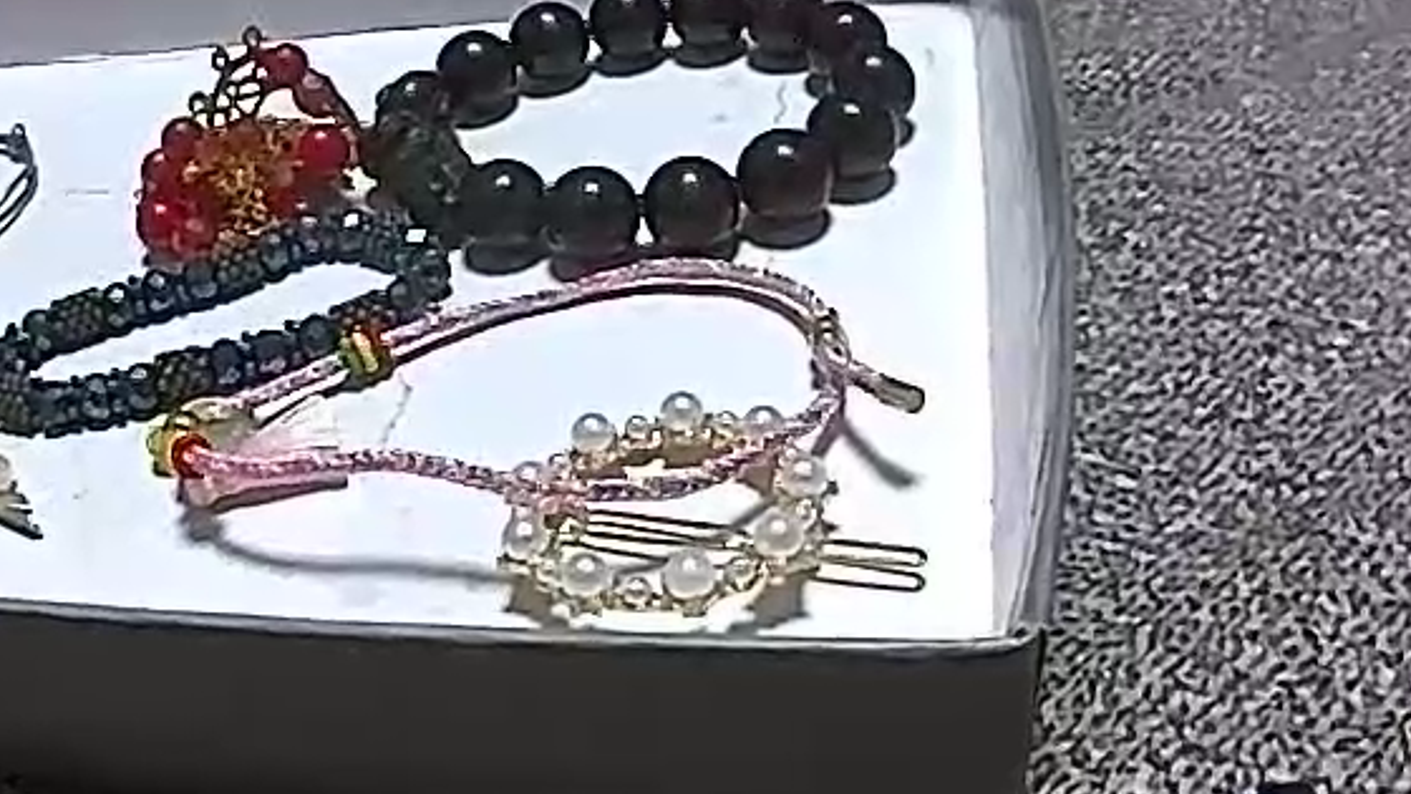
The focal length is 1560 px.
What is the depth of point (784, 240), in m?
0.23
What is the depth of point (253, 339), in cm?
22.7
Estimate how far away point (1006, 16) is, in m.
0.24
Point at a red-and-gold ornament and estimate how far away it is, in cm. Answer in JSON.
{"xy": [235, 162], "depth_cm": 25.5}
